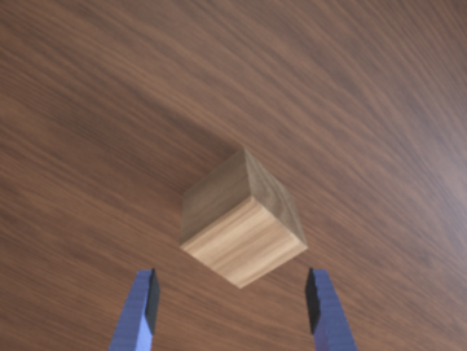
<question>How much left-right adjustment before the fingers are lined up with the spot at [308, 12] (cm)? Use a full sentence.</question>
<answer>To be in line with the spot at [308, 12], the fingertips should slide 4 cm right.</answer>
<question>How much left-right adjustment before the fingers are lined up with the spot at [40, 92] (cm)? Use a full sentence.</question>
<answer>To be in line with the spot at [40, 92], the fingertips should slide 11 cm left.</answer>
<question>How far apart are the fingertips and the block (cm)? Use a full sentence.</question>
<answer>The straight-line distance between the gripper tips and the block is 4 cm.</answer>
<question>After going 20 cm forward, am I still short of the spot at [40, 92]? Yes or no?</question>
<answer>No.</answer>
